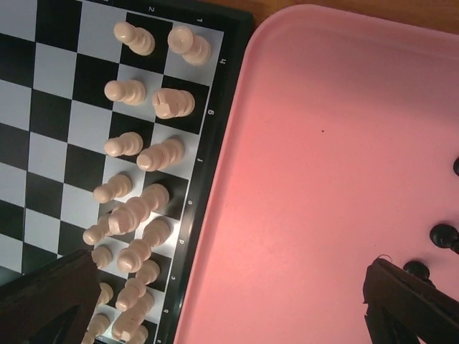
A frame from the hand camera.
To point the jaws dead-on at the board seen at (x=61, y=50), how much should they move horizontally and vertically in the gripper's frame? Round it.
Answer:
Roughly 12 centimetres to the left and 6 centimetres up.
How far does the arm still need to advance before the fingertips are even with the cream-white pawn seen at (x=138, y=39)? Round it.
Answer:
11 centimetres in the pointing direction.
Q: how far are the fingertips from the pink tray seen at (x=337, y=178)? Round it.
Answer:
About 12 centimetres from the pink tray.
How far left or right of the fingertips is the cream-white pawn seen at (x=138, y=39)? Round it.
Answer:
Roughly 6 centimetres to the left.
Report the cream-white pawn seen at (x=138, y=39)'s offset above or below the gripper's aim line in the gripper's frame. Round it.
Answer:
A correction of 7 centimetres up.
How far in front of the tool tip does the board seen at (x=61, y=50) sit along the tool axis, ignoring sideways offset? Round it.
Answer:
13 centimetres ahead.
